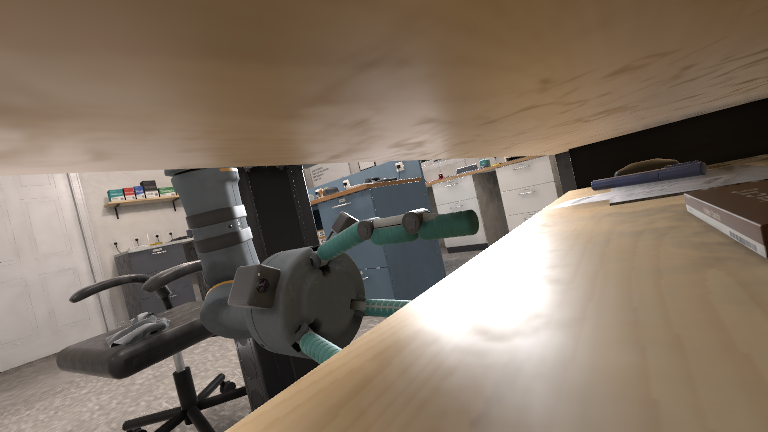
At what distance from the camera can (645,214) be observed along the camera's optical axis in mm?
254

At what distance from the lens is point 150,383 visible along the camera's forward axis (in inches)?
72.58

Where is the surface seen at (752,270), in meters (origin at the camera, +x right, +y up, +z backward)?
(0.135, -0.020, -0.115)

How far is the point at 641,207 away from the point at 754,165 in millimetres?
223

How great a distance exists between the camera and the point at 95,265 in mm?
3467

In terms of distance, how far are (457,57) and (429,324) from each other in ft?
0.34

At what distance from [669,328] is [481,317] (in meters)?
0.06

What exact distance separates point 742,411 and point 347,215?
29.6 centimetres

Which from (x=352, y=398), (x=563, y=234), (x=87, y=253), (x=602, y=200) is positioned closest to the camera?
(x=352, y=398)

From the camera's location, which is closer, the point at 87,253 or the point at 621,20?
the point at 621,20

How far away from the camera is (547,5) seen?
0.06m

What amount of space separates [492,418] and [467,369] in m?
0.02

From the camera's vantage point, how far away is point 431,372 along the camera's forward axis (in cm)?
9.7

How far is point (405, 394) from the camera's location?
0.09 m

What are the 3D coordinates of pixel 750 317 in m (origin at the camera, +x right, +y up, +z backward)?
(0.102, -0.028, -0.088)

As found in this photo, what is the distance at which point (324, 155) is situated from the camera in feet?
0.52

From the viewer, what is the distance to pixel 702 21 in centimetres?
9.2

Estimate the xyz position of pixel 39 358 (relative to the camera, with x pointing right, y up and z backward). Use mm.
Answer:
(-3391, -1403, -3098)

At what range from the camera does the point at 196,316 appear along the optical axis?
3.548 feet

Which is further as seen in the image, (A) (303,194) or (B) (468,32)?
(A) (303,194)

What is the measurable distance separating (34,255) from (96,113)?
469.1 cm

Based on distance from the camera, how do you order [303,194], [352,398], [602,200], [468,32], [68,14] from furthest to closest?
[303,194] > [602,200] > [352,398] > [468,32] > [68,14]
